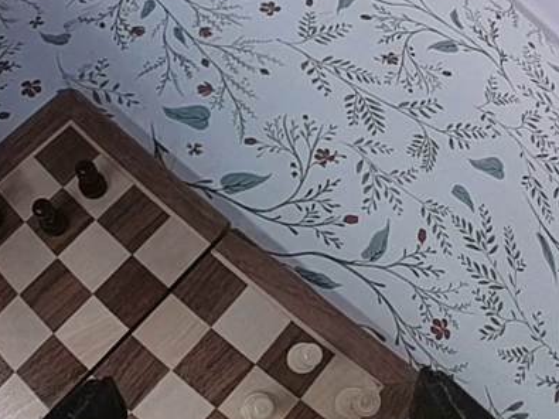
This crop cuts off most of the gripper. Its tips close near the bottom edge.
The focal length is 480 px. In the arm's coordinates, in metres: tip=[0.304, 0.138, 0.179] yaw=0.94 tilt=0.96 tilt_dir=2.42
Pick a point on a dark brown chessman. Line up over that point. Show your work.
Dark brown chessman: pixel (91, 180)
Spot straight below the gripper: (228, 403)
Offset right in the image ≈ -0.077 m
Offset up in the image ≈ 0.114 m
Image right, in the arm's axes = (cos(yaw), sin(yaw)) = (cos(0.94), sin(0.94)) = (0.590, 0.808)
Image up, in the arm's axes = (-sin(yaw), cos(yaw)) = (-0.808, 0.590)
Move = offset right · image right + offset up · image up = -0.077 · (0.590, 0.808) + 0.114 · (-0.808, 0.590) = (-0.138, 0.005) m
New position = tip + move = (0.304, 0.138) + (-0.138, 0.005) = (0.166, 0.143) m
Distance to move = √((-0.138)² + 0.005²) = 0.138 m
Lined up before the move (within 0.02 m)? 0.138 ≥ 0.02, so no
